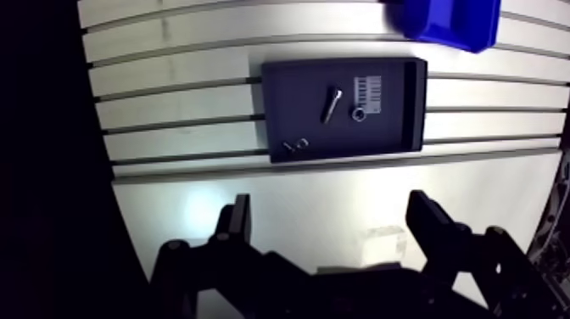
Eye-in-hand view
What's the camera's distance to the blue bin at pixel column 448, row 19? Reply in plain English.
From the lens, the blue bin at pixel column 448, row 19 is about 36.2 cm away.

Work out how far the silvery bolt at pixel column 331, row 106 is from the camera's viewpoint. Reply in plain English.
The z-distance from the camera to the silvery bolt at pixel column 331, row 106 is 40.5 cm.

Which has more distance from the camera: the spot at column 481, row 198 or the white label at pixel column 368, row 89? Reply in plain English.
In this photo, of the white label at pixel column 368, row 89 and the spot at column 481, row 198, the more distant one is the spot at column 481, row 198.

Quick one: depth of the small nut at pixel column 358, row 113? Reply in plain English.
Looking through the camera, the small nut at pixel column 358, row 113 is about 41.4 cm away.

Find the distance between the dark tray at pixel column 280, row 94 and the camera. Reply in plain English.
In camera coordinates, the dark tray at pixel column 280, row 94 has a depth of 40.4 cm.

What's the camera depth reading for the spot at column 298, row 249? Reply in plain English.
From the lens, the spot at column 298, row 249 is about 50.8 cm away.

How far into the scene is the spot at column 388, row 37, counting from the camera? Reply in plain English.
The distance from the camera to the spot at column 388, row 37 is 38.0 cm.

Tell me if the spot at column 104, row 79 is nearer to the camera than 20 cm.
No

